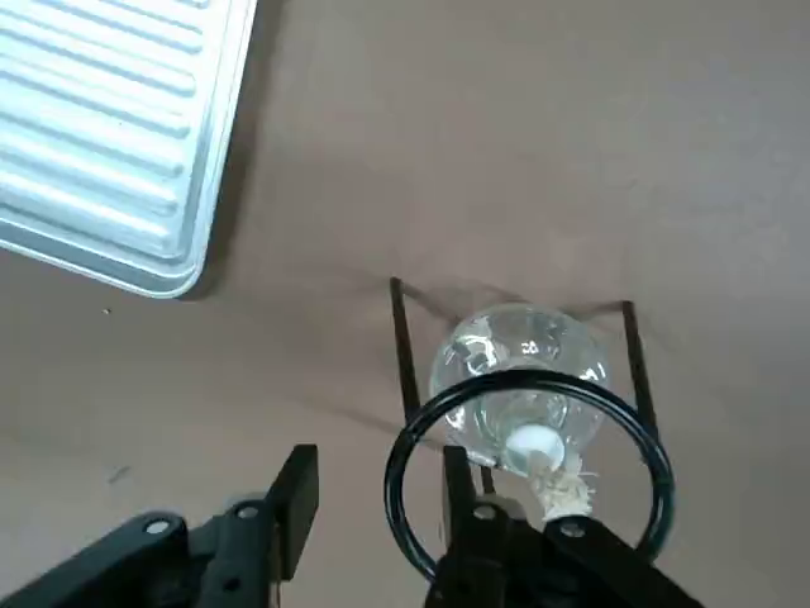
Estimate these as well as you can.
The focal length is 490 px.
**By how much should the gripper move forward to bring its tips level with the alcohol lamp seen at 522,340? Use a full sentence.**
In the gripper's forward direction, the gap from the tips to the alcohol lamp seen at 522,340 measures 60 mm.

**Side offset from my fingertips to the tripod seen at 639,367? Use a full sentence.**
The sideways correction needed to align the end effector with the tripod seen at 639,367 is 122 mm to the right.

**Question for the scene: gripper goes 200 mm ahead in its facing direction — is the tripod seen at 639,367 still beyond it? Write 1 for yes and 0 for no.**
0

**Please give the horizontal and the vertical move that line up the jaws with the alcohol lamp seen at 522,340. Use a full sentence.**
Aiming the tool tip at the alcohol lamp seen at 522,340 without moving forward requires 56 mm to the right and 31 mm up.

